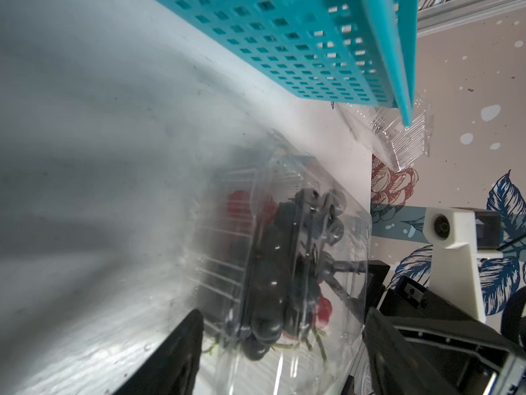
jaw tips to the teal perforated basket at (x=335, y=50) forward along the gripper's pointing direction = 6.8 centimetres
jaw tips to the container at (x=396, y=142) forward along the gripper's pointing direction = 22.7 centimetres
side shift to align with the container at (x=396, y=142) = 15.1 centimetres to the right
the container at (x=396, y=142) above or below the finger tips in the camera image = above
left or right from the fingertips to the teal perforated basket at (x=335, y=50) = right
